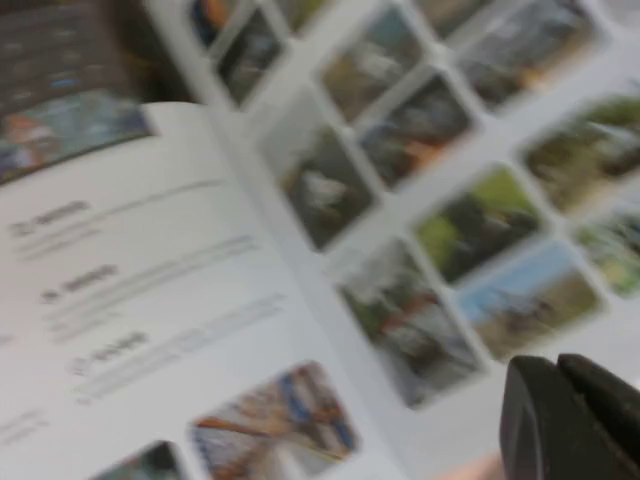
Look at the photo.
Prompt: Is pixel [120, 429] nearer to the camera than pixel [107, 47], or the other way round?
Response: Pixel [120, 429]

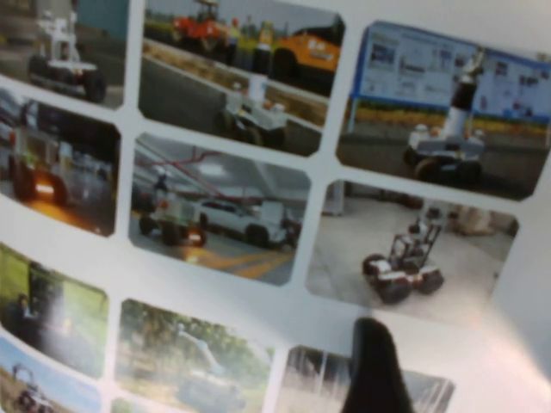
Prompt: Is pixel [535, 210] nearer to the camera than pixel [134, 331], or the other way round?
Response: Pixel [535, 210]

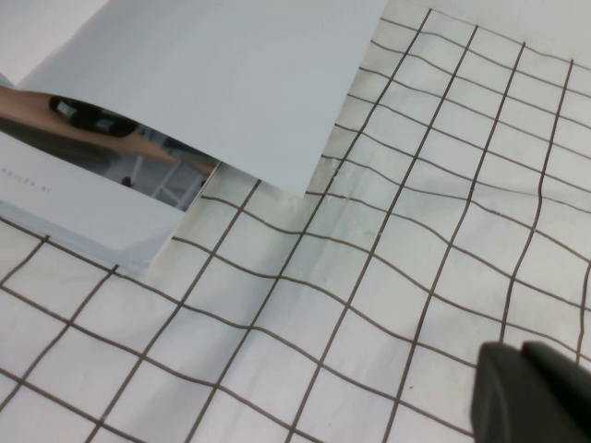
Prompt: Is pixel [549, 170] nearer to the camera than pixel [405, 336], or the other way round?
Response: Pixel [405, 336]

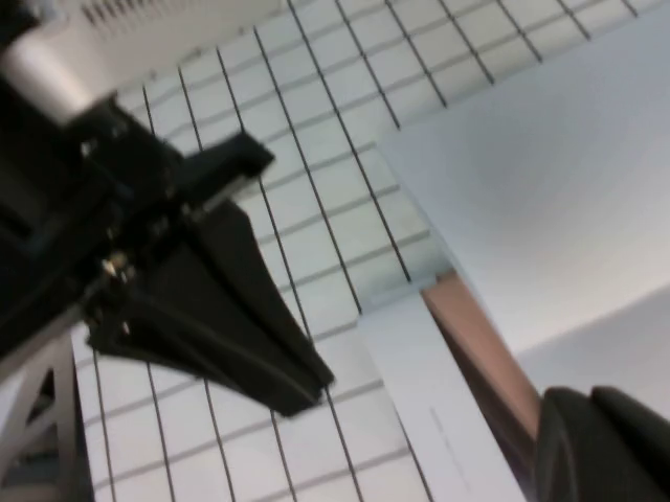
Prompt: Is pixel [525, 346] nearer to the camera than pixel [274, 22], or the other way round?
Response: Pixel [525, 346]

